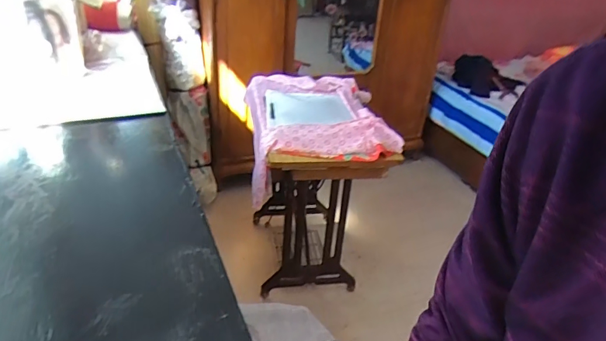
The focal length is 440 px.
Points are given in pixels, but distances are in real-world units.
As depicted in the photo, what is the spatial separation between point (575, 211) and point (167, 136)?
3.475 feet

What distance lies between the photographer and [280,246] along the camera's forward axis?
2.096 metres

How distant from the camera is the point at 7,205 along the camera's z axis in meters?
0.882

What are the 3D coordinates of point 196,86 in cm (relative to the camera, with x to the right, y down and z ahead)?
(-54.0, -42.4, 220.9)

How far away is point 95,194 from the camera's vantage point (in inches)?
37.60

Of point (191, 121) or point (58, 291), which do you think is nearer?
point (58, 291)

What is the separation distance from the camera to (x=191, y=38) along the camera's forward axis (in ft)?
6.728

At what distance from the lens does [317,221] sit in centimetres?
239.2

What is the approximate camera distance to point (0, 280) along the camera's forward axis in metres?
0.718

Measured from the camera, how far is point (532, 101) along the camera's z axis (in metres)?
0.261

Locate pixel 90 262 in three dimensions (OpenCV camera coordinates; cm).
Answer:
(-37.5, 16.3, 77.2)

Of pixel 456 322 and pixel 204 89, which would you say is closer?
pixel 456 322

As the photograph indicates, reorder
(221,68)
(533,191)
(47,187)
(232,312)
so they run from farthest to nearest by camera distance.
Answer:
(221,68), (47,187), (232,312), (533,191)

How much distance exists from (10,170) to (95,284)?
0.491m

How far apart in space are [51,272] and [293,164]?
0.762 meters

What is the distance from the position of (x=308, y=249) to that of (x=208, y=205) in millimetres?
748

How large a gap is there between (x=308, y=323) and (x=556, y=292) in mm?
1232

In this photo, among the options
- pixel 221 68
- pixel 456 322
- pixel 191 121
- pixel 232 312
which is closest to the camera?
pixel 456 322

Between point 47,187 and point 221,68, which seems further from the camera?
point 221,68

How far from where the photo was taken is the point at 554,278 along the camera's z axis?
0.779 feet

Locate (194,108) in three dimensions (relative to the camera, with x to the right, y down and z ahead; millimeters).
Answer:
(-559, -317, 2250)

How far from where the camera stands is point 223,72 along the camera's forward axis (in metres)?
2.060

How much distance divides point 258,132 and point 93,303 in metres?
0.973
